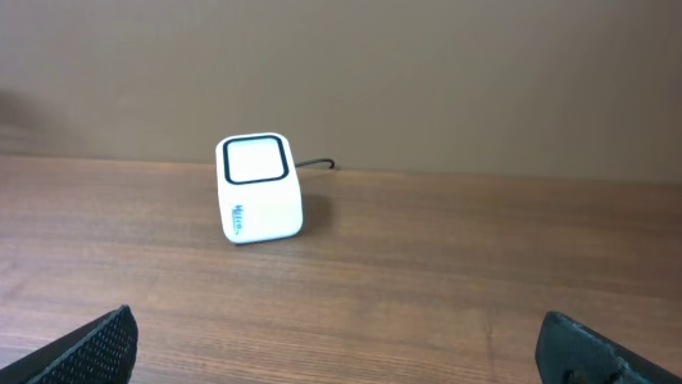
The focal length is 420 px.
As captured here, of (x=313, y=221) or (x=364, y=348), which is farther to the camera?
(x=313, y=221)

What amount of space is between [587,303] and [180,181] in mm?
541

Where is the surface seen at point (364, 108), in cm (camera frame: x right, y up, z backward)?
(3.5, 12.2, -60.7)

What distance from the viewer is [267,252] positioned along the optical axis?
462 mm

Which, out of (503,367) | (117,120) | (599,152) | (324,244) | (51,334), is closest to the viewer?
(503,367)

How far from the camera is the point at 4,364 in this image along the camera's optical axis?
1.081 ft

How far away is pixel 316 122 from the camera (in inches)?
24.71

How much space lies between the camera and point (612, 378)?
71 mm

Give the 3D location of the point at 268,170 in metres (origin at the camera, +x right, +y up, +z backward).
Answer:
(-0.085, 0.026, -0.487)

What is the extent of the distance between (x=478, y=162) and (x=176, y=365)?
48.1cm

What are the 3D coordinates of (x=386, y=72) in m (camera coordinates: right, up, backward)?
(0.064, 0.167, -0.577)

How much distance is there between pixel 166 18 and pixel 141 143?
214mm

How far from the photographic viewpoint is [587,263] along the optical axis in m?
0.436

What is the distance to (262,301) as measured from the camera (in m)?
0.391

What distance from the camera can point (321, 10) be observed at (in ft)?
1.808

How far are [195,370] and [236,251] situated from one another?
0.160 metres

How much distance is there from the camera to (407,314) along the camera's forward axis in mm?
376

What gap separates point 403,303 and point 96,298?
291 mm

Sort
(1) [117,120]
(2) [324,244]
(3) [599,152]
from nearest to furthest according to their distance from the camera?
(2) [324,244], (3) [599,152], (1) [117,120]

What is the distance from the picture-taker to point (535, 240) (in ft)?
1.560

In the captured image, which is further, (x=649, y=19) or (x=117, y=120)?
(x=117, y=120)

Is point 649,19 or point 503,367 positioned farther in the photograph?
point 649,19

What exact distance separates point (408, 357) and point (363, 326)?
0.047 metres
